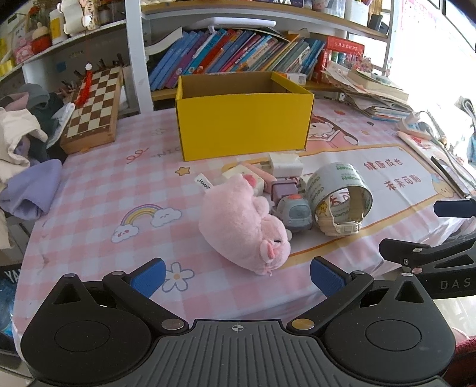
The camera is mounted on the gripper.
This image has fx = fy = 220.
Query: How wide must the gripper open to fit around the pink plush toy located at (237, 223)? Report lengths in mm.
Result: I'd say 67 mm.
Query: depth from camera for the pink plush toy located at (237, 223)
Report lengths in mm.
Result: Somewhere near 210 mm.
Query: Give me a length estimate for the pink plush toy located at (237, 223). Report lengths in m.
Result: Around 0.107 m long.
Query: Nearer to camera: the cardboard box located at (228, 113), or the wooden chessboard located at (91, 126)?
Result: It looks like the cardboard box is nearer.
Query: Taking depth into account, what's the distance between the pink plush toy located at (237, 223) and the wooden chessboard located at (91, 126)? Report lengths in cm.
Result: My estimate is 45.3 cm.
